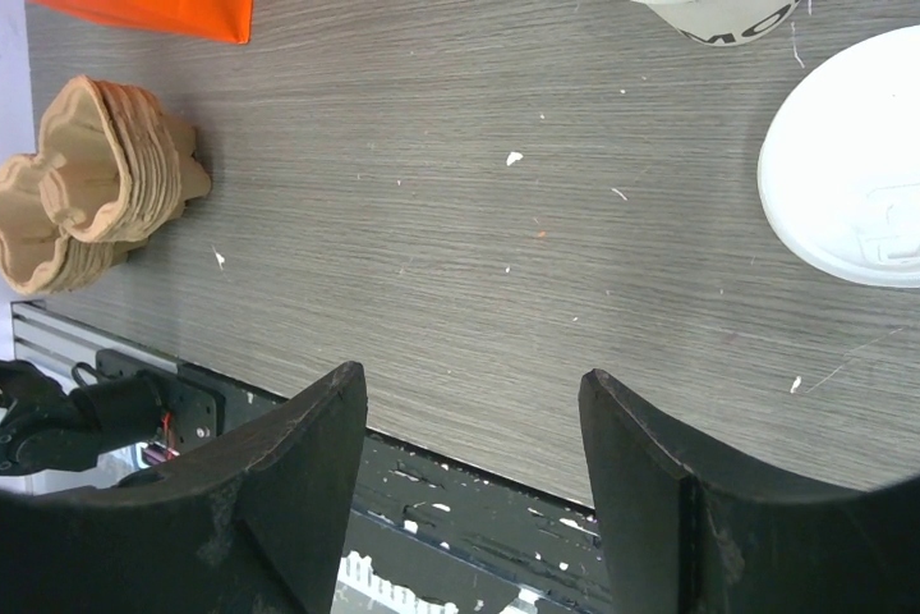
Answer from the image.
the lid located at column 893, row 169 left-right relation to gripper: right
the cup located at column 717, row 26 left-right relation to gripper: right
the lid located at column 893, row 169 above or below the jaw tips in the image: above
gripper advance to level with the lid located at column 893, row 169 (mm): 89
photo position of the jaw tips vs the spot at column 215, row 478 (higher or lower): higher
